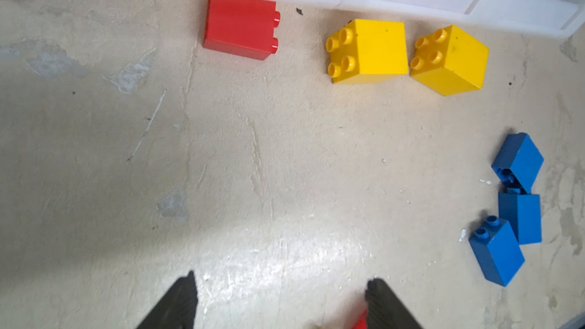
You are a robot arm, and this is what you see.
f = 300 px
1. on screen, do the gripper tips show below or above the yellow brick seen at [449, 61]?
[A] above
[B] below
B
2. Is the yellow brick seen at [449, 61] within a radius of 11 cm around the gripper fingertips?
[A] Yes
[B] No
B
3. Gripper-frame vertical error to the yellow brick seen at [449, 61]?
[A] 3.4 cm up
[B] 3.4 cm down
A
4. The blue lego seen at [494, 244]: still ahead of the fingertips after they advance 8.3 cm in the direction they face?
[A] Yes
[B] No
A
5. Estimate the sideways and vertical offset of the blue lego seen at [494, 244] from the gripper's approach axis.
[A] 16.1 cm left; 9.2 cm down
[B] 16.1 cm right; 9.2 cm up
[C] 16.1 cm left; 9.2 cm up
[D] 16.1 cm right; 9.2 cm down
D
